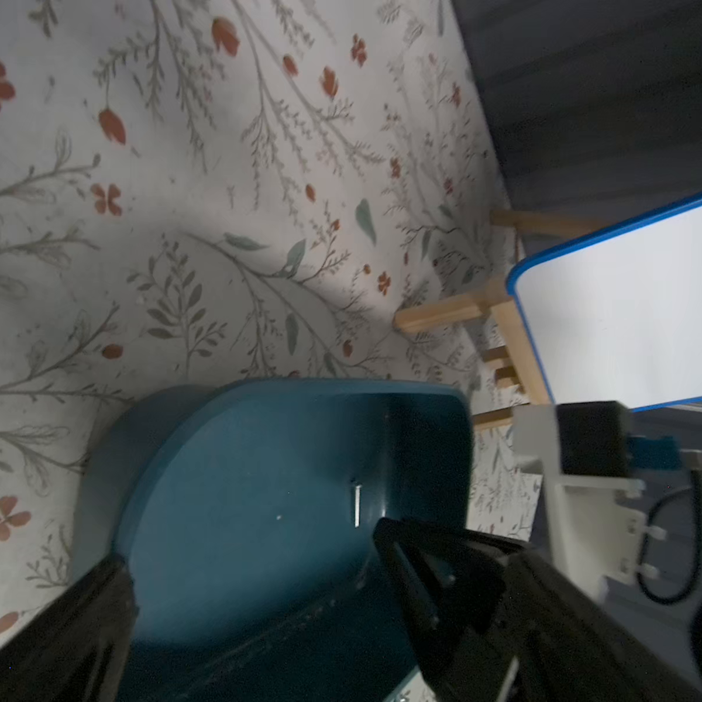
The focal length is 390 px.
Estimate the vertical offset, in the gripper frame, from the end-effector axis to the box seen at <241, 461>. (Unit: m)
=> 0.057 m down
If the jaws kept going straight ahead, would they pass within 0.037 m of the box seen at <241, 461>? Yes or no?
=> no
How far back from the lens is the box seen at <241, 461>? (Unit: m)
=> ~0.211 m
